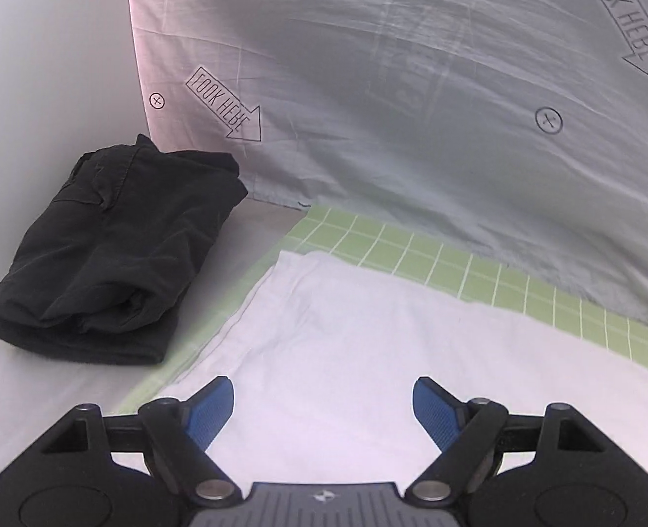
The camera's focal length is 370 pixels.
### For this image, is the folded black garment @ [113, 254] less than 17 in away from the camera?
Yes

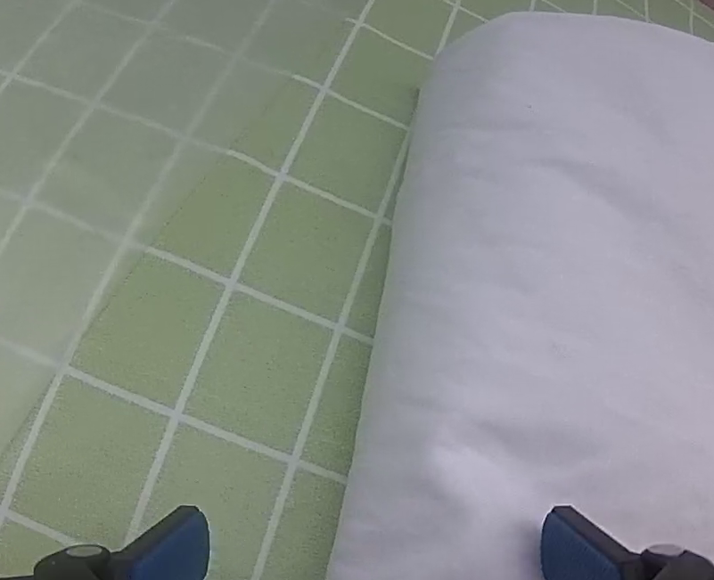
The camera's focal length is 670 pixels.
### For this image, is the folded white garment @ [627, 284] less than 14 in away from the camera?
Yes

